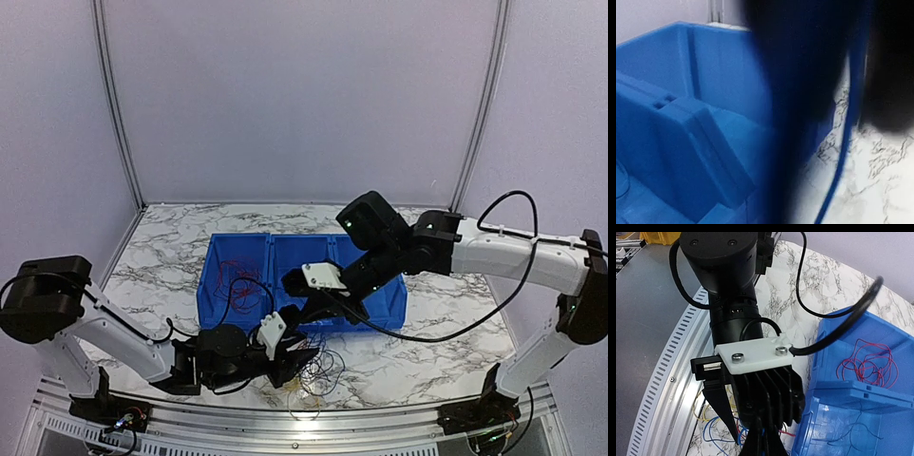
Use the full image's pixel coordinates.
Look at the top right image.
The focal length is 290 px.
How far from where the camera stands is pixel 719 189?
0.587 feet

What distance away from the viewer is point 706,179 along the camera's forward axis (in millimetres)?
183

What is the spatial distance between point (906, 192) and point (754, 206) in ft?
0.515

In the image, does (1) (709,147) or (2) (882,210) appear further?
(2) (882,210)

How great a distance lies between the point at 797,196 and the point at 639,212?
0.496 feet

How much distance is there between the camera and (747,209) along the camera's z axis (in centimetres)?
19.7

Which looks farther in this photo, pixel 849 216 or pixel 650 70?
pixel 650 70

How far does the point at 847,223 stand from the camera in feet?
0.759

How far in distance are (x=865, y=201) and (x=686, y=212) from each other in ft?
0.531

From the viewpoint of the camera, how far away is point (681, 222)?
23.6cm

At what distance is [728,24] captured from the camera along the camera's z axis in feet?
2.599

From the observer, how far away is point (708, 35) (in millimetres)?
344

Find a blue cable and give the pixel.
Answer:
(828, 196)

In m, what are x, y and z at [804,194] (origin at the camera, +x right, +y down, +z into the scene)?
(0.037, 0.077, 0.262)

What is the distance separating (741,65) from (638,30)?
45.5 centimetres

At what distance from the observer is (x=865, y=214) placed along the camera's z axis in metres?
0.238

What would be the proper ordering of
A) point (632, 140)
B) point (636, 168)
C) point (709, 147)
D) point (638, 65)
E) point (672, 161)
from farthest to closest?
point (638, 65) > point (636, 168) > point (632, 140) > point (672, 161) > point (709, 147)

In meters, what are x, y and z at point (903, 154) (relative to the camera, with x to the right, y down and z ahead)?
(0.158, 0.047, 0.304)
